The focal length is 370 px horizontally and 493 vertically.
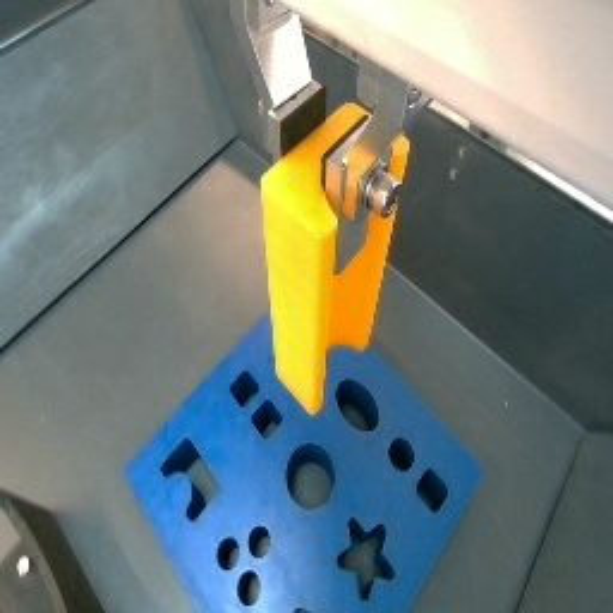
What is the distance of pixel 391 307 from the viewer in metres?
0.46

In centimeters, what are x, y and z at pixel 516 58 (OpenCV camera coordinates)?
(3.6, -3.1, 6.1)

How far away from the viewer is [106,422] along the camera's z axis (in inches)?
15.94

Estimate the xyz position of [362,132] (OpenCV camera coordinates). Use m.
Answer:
(0.018, -0.038, 0.108)

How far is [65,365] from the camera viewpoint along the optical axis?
434 millimetres

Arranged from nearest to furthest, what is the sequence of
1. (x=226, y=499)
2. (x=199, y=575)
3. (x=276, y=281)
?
1. (x=276, y=281)
2. (x=199, y=575)
3. (x=226, y=499)

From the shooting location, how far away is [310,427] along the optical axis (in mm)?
348

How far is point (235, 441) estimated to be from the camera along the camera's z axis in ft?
1.13

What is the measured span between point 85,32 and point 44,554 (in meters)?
0.42

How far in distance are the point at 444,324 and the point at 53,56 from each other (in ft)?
1.66

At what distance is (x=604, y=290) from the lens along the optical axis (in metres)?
0.32

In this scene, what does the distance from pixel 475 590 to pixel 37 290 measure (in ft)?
1.76

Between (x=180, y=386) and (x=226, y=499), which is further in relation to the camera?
(x=180, y=386)

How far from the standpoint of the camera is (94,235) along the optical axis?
48.2 cm

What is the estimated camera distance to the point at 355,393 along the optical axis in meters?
0.38

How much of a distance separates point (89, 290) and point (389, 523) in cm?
41.1

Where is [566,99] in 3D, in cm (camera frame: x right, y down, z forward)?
(4.3, -2.5, 5.9)

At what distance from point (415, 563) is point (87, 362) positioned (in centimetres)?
38.4

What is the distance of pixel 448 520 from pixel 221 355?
0.873ft

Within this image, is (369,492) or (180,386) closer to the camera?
(369,492)

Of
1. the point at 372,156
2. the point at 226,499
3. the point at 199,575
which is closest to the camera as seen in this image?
the point at 372,156

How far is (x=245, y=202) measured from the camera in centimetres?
53.3
